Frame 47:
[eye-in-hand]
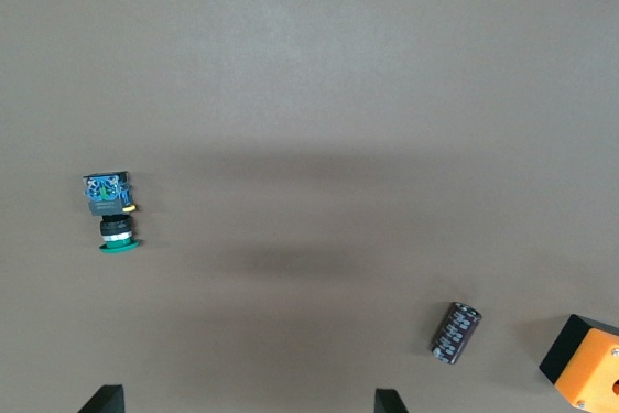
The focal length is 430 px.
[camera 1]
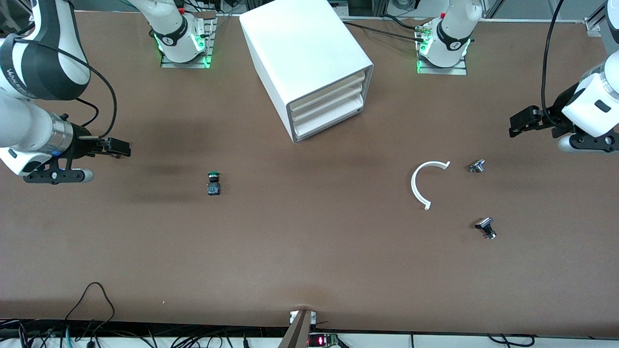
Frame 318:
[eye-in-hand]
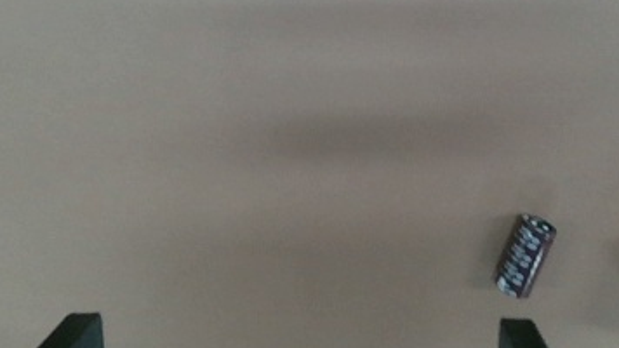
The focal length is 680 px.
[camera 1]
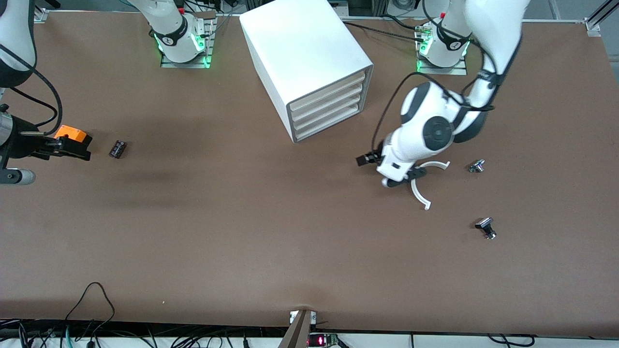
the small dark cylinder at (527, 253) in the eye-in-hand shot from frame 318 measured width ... 0.032 m
